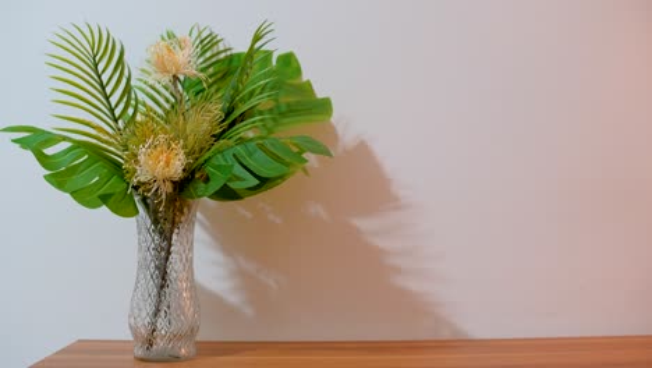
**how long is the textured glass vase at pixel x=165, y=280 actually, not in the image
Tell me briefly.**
Best guess, 0.24m.

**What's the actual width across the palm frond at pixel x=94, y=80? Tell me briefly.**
Just about 0.13m.

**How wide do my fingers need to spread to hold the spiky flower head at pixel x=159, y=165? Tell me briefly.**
0.09m or so.

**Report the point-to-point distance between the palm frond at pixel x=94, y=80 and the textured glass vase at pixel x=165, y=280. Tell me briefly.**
Approximately 0.33m.

